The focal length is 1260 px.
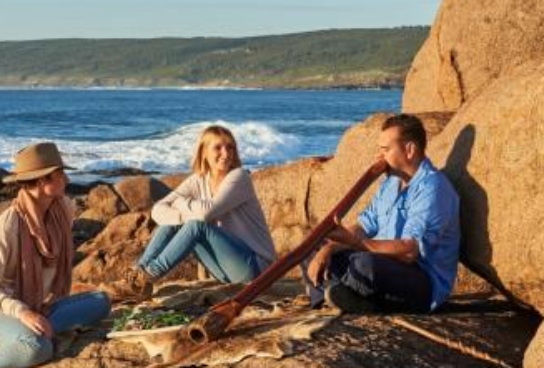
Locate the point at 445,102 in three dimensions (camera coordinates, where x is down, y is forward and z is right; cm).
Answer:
(-67, 1042, 142)

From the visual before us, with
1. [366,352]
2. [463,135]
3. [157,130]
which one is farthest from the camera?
[157,130]

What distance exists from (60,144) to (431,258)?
1847 inches

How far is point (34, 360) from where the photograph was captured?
698cm

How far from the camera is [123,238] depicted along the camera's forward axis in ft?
35.7

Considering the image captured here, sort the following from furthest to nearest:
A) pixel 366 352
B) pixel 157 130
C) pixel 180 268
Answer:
1. pixel 157 130
2. pixel 180 268
3. pixel 366 352

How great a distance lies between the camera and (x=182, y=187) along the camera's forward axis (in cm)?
880

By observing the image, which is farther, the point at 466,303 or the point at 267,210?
the point at 267,210

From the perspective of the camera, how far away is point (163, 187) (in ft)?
73.0

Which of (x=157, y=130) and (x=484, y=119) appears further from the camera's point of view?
(x=157, y=130)

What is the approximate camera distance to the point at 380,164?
8.19 metres

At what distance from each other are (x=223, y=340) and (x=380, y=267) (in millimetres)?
1075

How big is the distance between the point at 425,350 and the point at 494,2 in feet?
13.1

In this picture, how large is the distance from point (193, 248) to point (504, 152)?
2396mm

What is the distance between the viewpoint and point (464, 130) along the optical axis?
313 inches

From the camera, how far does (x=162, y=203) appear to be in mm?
8779

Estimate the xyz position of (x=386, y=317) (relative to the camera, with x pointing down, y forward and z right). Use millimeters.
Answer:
(779, 7428, 672)

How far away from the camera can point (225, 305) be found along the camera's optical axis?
280 inches

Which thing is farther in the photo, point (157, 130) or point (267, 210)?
point (157, 130)

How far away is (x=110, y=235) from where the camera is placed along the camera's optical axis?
1100cm

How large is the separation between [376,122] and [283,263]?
2.16 m

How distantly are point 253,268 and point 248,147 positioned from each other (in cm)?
4139

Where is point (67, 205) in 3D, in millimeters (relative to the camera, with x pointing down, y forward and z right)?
(129, 7572, -1226)
